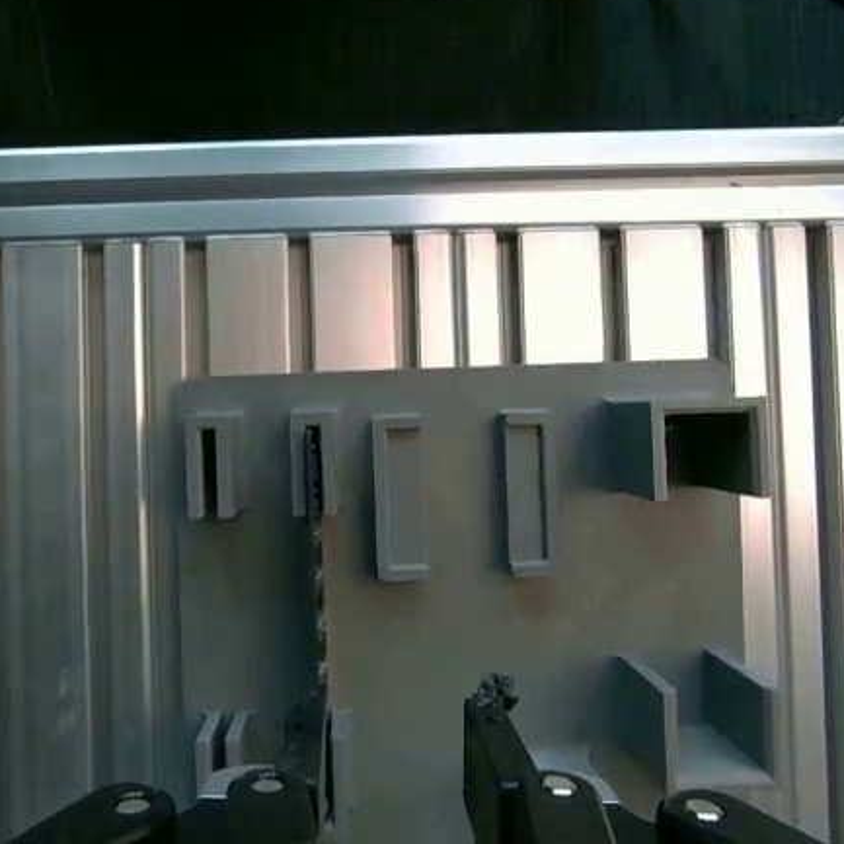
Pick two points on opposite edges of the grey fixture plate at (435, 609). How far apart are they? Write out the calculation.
Real size: about 20.8 cm
Edge pixels: (182, 615), (739, 595)
Apparent size = sqrt((739 - 182)^2 + (615 - 595)^2) = 557 px
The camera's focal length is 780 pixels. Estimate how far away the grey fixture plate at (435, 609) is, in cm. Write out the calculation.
Distance from the camera = focal length * real size / apparent size = 780 * 20.8 / 557 = 29.1 cm
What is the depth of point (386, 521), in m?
0.276
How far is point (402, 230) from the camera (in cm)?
29.7
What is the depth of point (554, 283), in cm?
29.4
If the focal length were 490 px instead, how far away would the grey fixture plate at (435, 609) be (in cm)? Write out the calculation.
Distance from the camera = focal length * real size / apparent size = 490 * 20.8 / 557 = 18.3 cm
